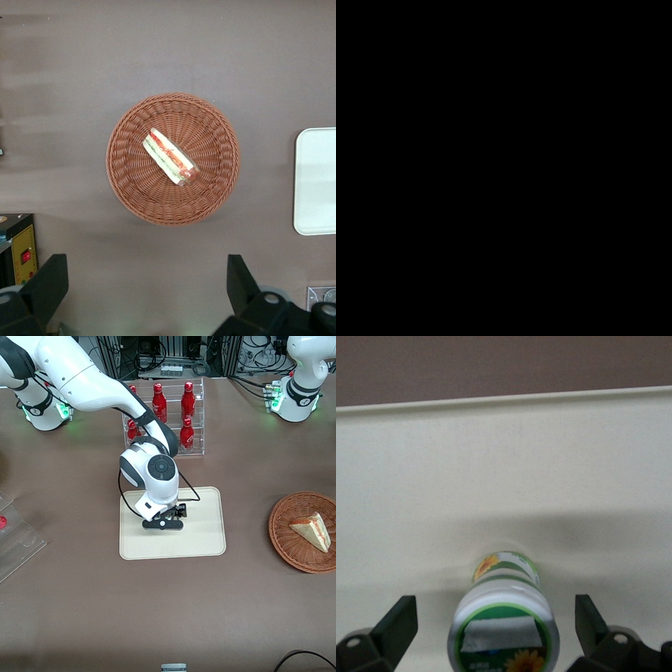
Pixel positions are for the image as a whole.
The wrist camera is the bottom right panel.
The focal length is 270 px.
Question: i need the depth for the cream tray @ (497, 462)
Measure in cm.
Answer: 20

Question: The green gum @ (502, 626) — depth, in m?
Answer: 0.12

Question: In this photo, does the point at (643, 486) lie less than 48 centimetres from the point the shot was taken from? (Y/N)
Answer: Y

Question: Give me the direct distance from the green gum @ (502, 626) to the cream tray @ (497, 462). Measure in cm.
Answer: 12

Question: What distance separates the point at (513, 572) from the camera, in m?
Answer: 0.16

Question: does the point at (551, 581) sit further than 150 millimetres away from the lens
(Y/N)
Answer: Y

